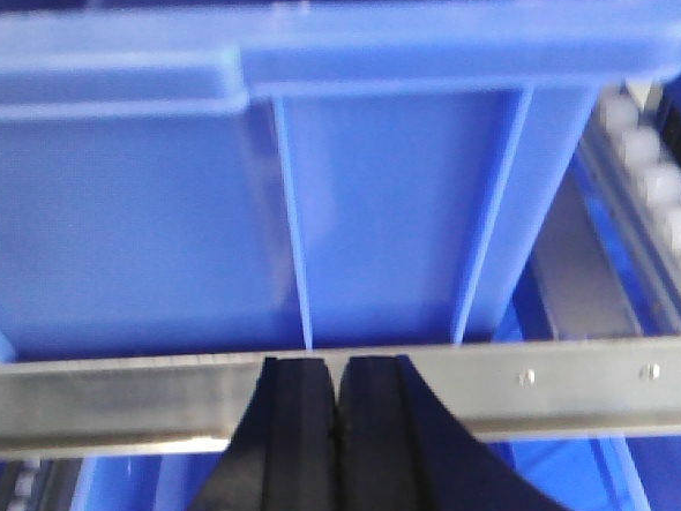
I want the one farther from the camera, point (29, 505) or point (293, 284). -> point (29, 505)
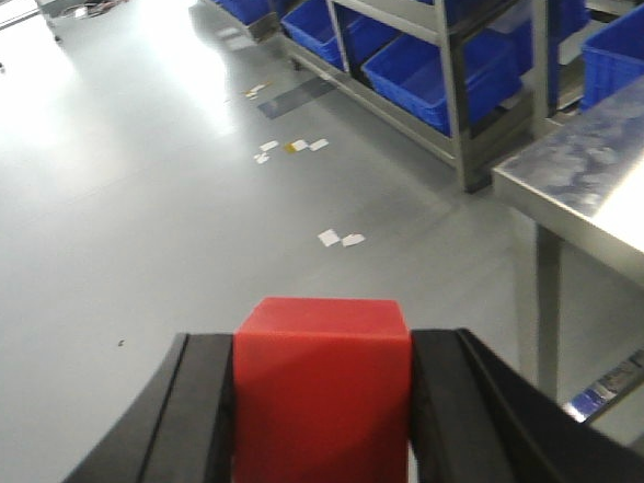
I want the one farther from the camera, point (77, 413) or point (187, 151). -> point (187, 151)
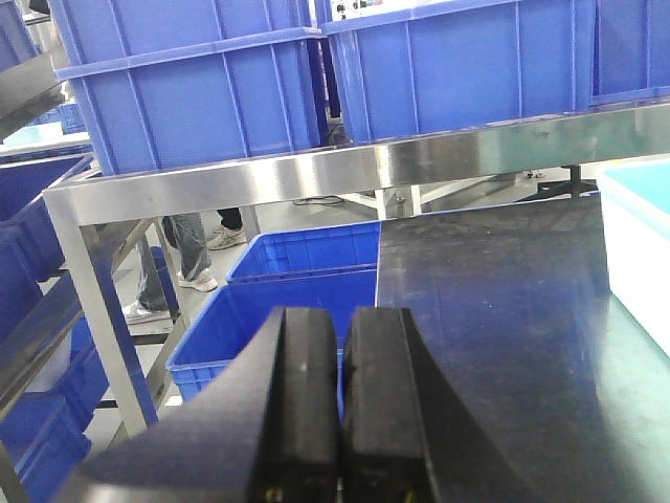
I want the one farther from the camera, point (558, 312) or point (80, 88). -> point (80, 88)
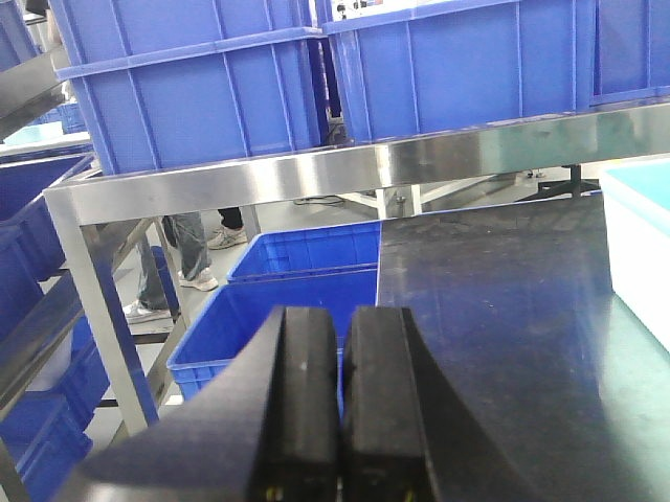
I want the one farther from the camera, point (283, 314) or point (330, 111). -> point (330, 111)
